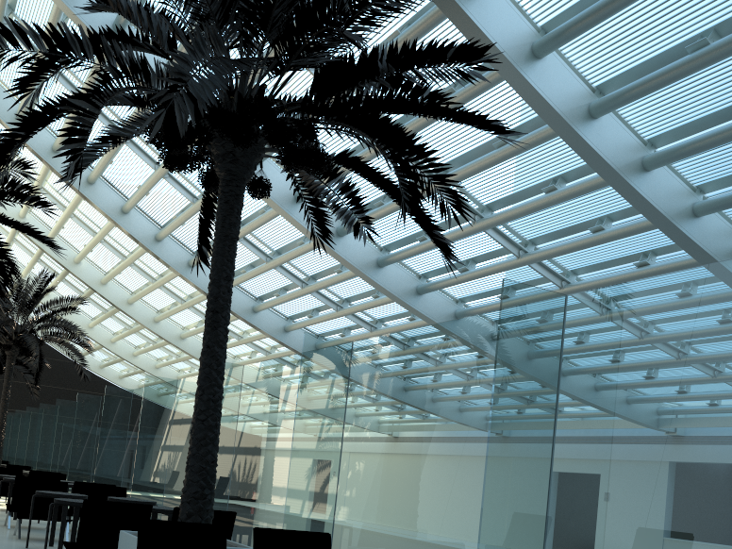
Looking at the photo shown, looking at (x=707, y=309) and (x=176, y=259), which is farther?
(x=176, y=259)

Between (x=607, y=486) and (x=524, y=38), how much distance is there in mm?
6051

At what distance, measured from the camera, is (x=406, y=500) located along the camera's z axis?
641 centimetres

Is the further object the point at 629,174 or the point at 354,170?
the point at 629,174

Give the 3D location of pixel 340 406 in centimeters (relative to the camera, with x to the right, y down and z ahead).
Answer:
(-24, 122, 760)

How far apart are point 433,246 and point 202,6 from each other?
723 centimetres

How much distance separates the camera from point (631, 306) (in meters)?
4.87

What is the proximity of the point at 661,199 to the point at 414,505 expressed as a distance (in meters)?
5.62

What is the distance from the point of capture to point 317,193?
9.77 metres

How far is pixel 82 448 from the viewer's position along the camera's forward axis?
1705 centimetres

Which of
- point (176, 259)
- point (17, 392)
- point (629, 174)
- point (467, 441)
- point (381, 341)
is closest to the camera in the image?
point (467, 441)

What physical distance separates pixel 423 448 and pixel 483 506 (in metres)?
1.60

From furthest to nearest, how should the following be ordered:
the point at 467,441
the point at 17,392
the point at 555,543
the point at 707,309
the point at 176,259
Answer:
the point at 17,392 → the point at 176,259 → the point at 467,441 → the point at 555,543 → the point at 707,309

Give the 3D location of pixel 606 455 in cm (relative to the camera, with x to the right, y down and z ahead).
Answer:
(140, 104, 473)

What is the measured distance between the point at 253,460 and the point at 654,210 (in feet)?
18.3

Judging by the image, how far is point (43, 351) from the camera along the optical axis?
116 feet

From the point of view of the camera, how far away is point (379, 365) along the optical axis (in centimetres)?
725

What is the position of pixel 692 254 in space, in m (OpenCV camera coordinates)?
(4.05, -0.22, 10.59)

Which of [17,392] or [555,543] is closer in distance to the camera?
[555,543]

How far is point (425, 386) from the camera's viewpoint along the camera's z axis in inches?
257

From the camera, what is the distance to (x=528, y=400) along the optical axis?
16.7 ft

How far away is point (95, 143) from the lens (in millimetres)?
9137

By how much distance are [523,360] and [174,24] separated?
5.34 meters
